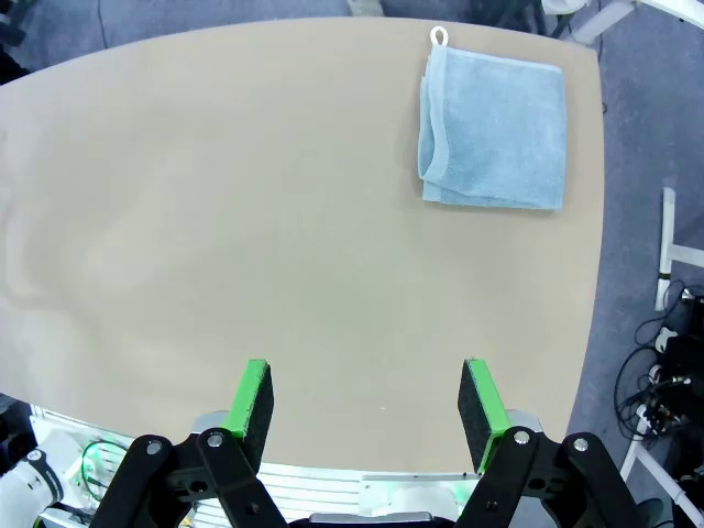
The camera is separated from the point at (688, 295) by 125.5 cm.
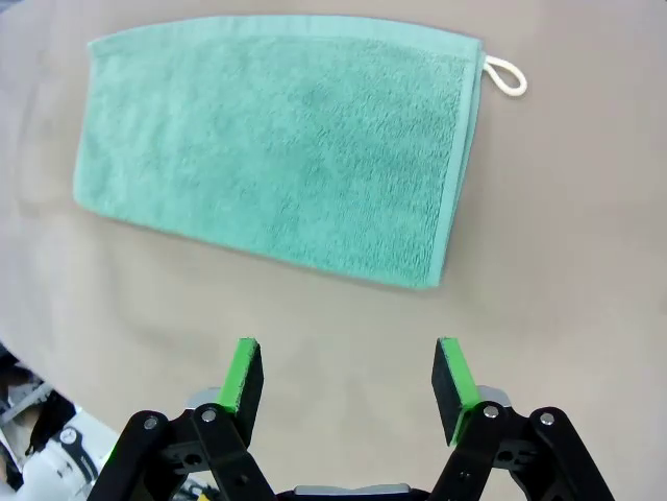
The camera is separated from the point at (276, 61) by 24.5 cm.
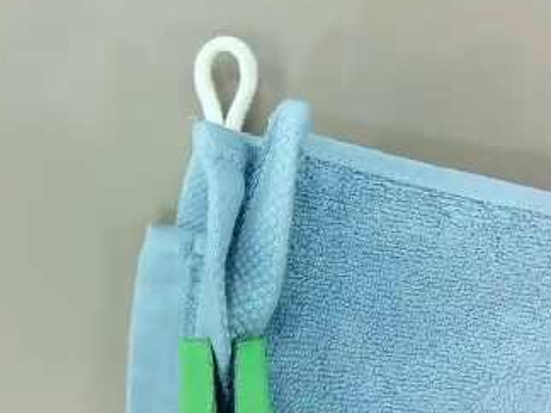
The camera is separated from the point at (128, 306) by 22.2 cm.
